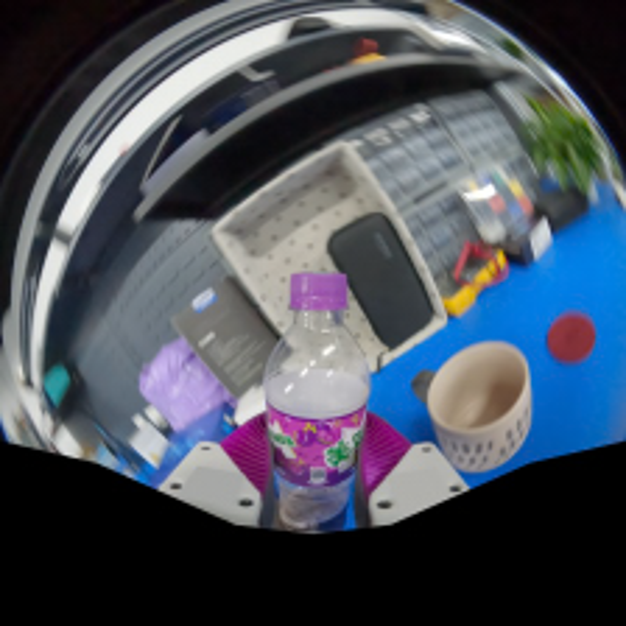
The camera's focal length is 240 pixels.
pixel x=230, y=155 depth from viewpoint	31.7 centimeters
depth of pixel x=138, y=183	44.6 centimeters
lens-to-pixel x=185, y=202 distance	38.2 centimeters
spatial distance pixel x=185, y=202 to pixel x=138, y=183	26.9 centimeters
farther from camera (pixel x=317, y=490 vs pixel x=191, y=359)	pixel x=191, y=359
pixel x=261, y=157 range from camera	43.2 centimeters
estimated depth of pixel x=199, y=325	40.0 centimeters
